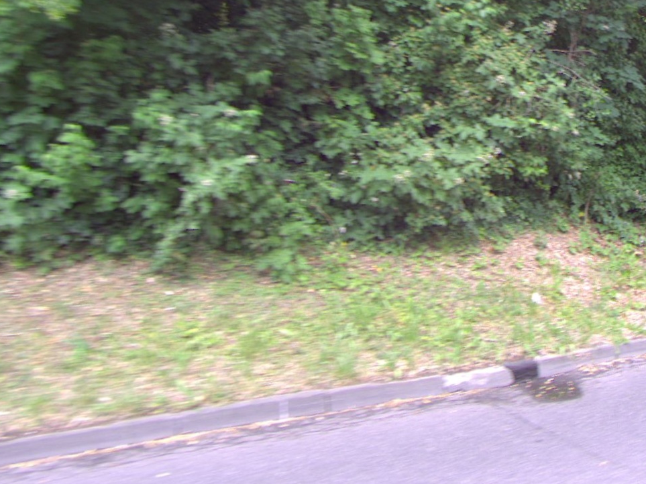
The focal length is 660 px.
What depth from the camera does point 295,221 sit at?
23.2 ft

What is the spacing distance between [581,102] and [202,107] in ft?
16.8

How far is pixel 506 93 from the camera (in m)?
7.62

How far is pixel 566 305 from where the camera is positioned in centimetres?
662

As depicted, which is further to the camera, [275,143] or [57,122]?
[275,143]

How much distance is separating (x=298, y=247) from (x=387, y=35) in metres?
2.91

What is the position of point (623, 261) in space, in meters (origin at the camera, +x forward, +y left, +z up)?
(8.19, -3.87, -0.25)

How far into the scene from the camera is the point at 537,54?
778 centimetres

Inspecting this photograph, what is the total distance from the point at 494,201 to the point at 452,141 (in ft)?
4.05

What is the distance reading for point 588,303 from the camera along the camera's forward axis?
22.5ft

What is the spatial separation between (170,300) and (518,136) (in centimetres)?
471

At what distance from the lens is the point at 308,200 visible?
6.94 m

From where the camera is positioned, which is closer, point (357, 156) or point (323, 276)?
point (323, 276)

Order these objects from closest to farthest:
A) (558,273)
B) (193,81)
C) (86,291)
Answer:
(86,291) → (193,81) → (558,273)

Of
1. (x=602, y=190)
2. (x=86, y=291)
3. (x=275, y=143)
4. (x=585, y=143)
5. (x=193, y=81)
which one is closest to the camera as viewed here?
(x=86, y=291)

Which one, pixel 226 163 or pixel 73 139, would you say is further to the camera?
pixel 226 163

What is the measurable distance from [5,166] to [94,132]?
0.73m

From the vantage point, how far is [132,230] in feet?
20.2

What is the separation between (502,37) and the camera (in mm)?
7641

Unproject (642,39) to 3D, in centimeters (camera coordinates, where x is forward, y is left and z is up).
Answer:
(978, -505, 305)

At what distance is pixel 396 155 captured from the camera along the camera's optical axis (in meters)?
6.98

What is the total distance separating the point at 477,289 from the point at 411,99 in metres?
2.41

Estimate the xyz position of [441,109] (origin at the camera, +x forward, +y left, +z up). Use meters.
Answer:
(7.81, -1.44, 1.54)
